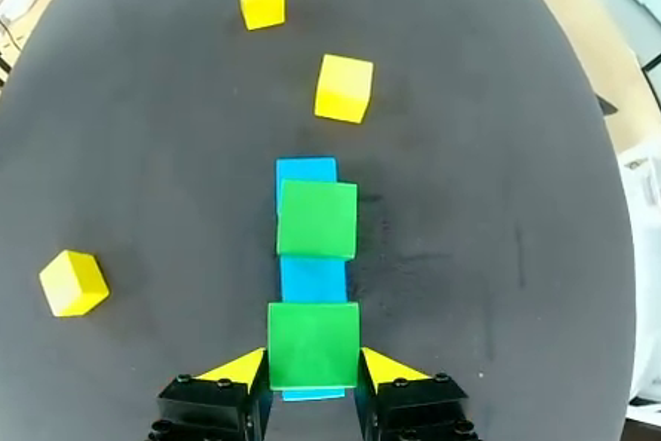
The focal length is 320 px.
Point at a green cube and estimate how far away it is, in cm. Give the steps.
Pixel: (312, 337)
Edge pixels: (268, 346), (358, 346)
Span in the image = 358 - 268 = 90 px
Actual span: about 3.0 cm
Depth = focal length * actual span / span in the image = 320 * 3.0 / 90 = 10.7 cm
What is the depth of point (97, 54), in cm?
19.1
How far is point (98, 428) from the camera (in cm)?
14.6
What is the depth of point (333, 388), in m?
0.096
